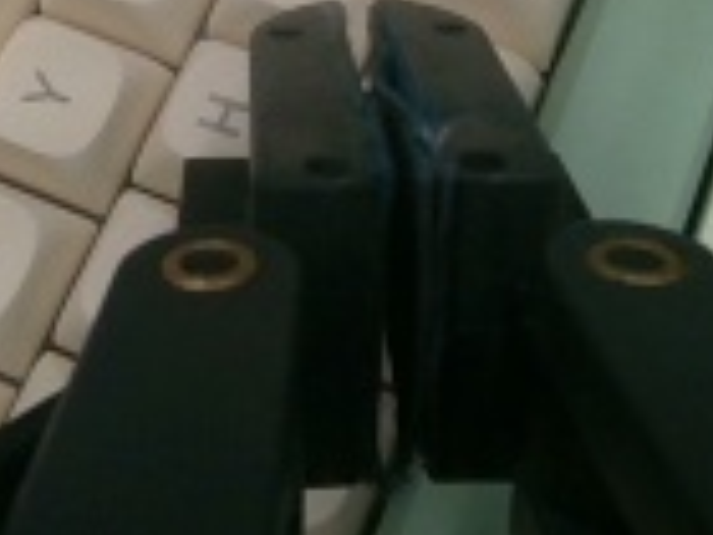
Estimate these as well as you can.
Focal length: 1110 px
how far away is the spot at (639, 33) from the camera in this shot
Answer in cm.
11 cm

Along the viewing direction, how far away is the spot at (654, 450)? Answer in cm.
6 cm

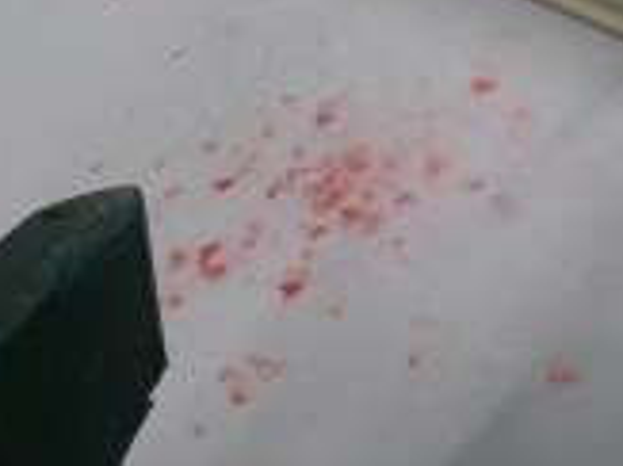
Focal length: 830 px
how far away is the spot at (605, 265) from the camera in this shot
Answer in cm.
12 cm

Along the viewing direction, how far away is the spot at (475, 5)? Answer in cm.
16 cm

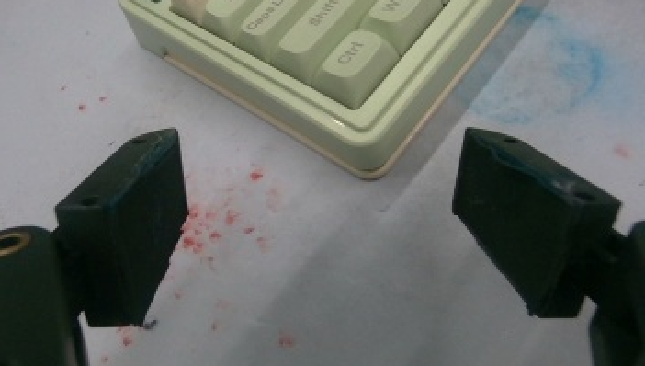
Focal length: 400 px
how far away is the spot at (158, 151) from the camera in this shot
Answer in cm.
9 cm

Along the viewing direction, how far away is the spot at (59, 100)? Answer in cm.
20 cm

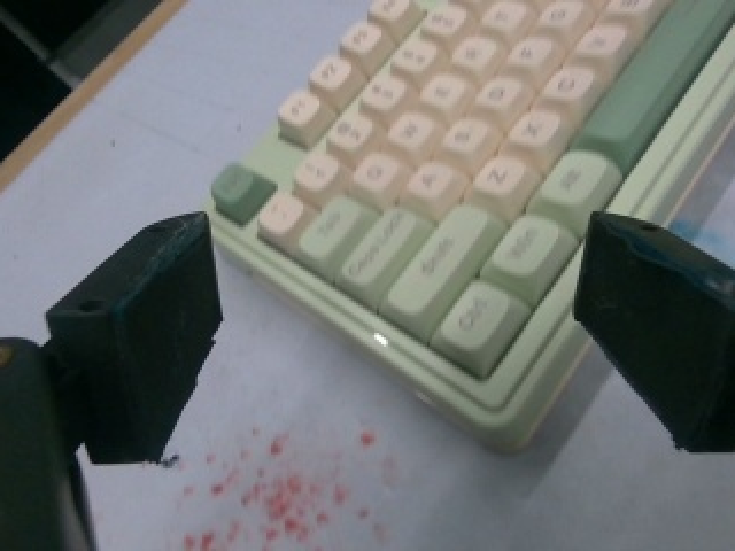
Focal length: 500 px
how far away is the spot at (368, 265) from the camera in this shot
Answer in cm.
15 cm

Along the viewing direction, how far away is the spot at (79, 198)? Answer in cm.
30 cm

